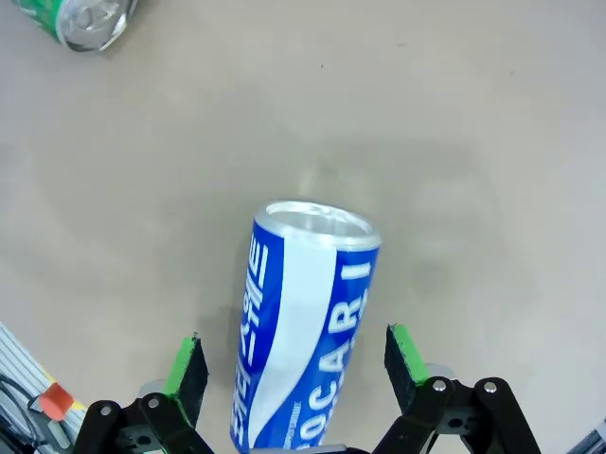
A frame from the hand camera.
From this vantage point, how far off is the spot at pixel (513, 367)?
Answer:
18.2 cm.
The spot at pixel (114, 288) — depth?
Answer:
18.1 cm.
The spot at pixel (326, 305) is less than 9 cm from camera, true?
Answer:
No.
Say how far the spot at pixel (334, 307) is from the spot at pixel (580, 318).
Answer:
18.6 cm.
